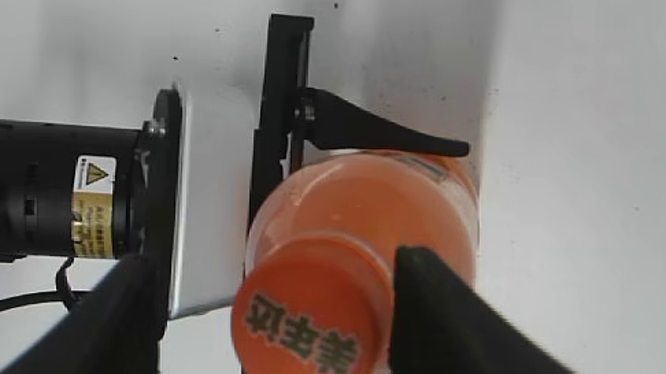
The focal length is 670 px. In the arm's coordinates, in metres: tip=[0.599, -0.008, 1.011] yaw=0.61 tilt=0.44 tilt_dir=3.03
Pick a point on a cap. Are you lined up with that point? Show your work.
Cap: pixel (311, 319)
Where the gripper would land: (277, 299)
Error right in the picture: about 0.006 m
Error up in the picture: about -0.003 m
Picture right, in the arm's axes = (cos(yaw), sin(yaw)) = (cos(0.61), sin(0.61)) = (0.820, 0.573)
Picture up, in the arm's axes = (-sin(yaw), cos(yaw)) = (-0.573, 0.820)
Move = error right * picture right + error up * picture up = 0.006 * (0.820, 0.573) + (-0.003) * (-0.573, 0.820) = (0.007, 0.001) m
New position = tip + move = (0.599, -0.008) + (0.007, 0.001) = (0.606, -0.007) m
Length of the move = sqrt(0.007^2 + 0.001^2) = 0.007 m
Lined up (within 0.02 m)? 0.007 < 0.02, so yes
